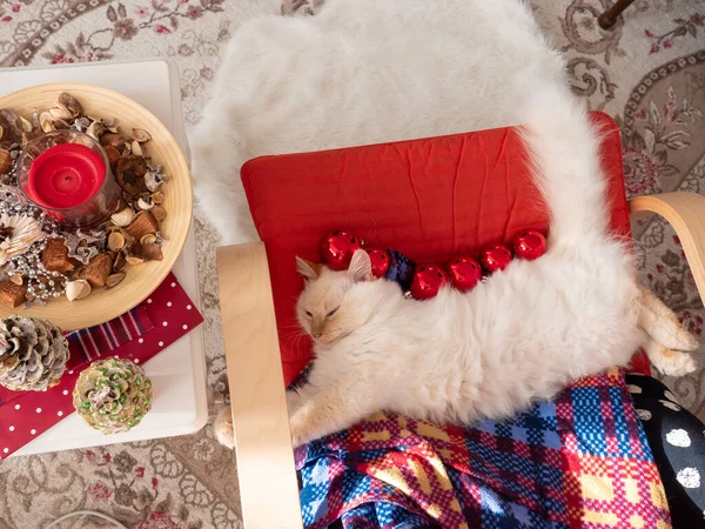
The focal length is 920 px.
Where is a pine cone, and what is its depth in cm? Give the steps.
Pixel: (113, 395)
Endpoints: (73, 403), (150, 387)
Apparent span = √((150 − 73)² + (403 − 387)²) = 79 px
Actual span ≈ 8.9 cm
Distance from the camera = focal length × actual span / apparent span = 920 × 8.9 / 79 = 103.6 cm
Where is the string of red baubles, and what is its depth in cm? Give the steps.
Pixel: (429, 272)
Endpoints: (323, 260), (537, 258)
Apparent span = √((537 − 323)² + (260 − 258)²) = 214 px
Actual span ≈ 30.2 cm
Distance from the camera = focal length × actual span / apparent span = 920 × 30.2 / 214 = 129.8 cm
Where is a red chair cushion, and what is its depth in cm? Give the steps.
Pixel: (403, 205)
Endpoints: (259, 233), (618, 155)
Apparent span = √((618 − 259)² + (233 − 155)²) = 367 px
Actual span ≈ 52.6 cm
Distance from the camera = focal length × actual span / apparent span = 920 × 52.6 / 367 = 131.9 cm
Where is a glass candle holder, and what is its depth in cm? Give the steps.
Pixel: (68, 179)
Endpoints: (27, 144), (111, 214)
Apparent span = √((111 − 27)² + (214 − 144)²) = 109 px
Actual span ≈ 12.5 cm
Distance from the camera = focal length × actual span / apparent span = 920 × 12.5 / 109 = 105.5 cm
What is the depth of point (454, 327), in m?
1.261
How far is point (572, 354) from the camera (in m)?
1.265
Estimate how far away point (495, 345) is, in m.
1.261
